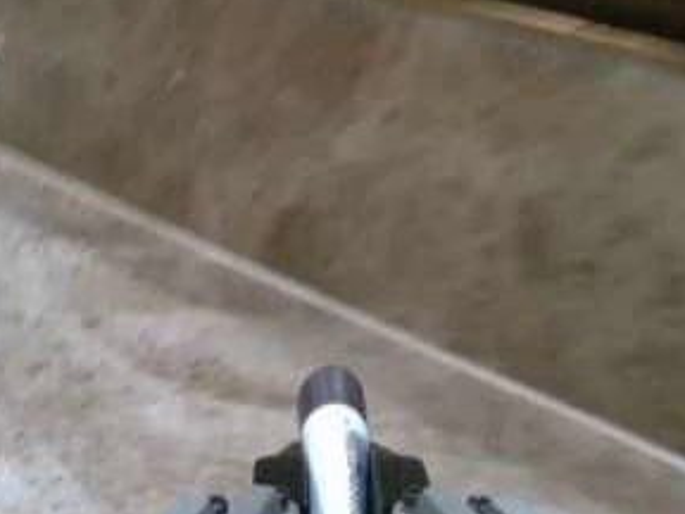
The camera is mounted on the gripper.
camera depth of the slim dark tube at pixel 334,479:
19 centimetres
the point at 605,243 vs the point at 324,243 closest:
the point at 605,243
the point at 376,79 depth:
38 centimetres
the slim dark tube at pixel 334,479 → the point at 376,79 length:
22 centimetres
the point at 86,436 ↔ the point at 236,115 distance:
17 centimetres
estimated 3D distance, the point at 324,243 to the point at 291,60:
7 centimetres
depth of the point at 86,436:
31 centimetres
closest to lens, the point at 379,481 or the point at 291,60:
the point at 379,481
